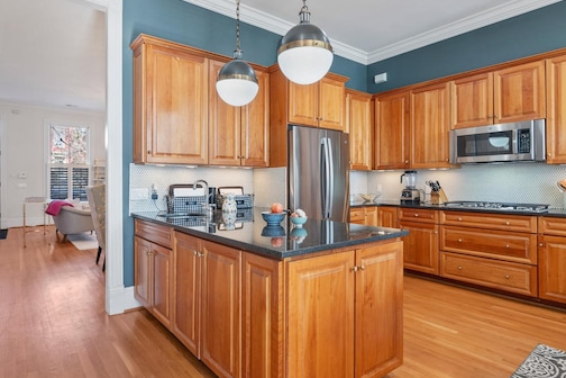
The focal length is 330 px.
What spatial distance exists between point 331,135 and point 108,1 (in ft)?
8.51

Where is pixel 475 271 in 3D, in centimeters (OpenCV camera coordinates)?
(208, 88, 374)

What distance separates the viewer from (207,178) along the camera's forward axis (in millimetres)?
3643

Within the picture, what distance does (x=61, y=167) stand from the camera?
873 cm

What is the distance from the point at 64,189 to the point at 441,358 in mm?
9574

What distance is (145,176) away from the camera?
126 inches

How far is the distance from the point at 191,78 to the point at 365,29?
2.64m

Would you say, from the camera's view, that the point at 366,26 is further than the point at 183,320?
Yes

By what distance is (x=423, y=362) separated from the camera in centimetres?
229

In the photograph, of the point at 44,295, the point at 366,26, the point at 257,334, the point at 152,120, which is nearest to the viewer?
the point at 257,334

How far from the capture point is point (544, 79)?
3432mm

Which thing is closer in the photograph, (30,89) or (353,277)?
(353,277)

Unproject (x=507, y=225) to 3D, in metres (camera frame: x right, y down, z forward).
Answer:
(2.26, 0.36, 3.50)

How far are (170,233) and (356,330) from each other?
4.61ft

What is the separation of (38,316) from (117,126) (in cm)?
181

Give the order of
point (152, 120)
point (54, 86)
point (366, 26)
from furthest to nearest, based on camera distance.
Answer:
1. point (54, 86)
2. point (366, 26)
3. point (152, 120)

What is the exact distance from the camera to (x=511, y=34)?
3.90 metres

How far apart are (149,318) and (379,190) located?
375 centimetres

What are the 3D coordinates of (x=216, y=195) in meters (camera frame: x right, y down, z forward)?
(-0.73, 0.06, 3.60)

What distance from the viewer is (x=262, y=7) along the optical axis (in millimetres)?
3796

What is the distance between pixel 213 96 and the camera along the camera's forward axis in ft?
10.6

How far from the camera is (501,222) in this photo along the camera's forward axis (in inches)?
139

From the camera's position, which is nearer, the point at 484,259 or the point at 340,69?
the point at 484,259
